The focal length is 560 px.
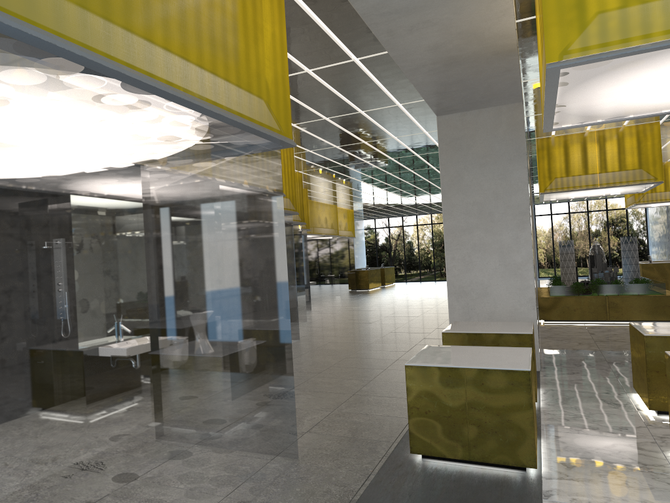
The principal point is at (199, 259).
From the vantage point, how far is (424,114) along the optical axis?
45.7ft

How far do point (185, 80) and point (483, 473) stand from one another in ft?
17.2

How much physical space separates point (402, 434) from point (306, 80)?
6669 millimetres

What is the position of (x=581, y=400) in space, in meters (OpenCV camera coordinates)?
(6.03, 2.21, 8.81)

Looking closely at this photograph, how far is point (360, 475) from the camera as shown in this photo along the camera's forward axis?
20.5ft

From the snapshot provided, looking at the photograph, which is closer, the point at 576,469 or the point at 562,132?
the point at 576,469

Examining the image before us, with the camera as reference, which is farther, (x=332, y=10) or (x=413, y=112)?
(x=413, y=112)

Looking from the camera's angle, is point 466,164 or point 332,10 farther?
point 466,164

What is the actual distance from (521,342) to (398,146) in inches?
414

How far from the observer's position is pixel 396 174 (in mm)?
23916

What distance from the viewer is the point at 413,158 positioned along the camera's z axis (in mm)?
20230

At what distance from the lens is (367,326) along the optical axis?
64.4ft

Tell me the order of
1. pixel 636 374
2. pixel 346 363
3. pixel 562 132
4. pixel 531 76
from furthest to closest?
pixel 562 132, pixel 346 363, pixel 531 76, pixel 636 374

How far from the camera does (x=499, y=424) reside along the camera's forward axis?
6094 mm

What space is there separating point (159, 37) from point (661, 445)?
7403 mm

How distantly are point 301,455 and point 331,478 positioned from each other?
81cm

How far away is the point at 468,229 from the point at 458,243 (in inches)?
14.2

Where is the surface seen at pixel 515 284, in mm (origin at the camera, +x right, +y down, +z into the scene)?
(6382, 495, 11261)

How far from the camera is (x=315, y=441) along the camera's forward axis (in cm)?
749

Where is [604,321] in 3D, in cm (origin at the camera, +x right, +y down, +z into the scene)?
(1270, 192, 1749)

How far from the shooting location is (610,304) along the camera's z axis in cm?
1712

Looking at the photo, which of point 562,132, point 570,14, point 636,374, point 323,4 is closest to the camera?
point 570,14

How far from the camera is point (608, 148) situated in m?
16.8
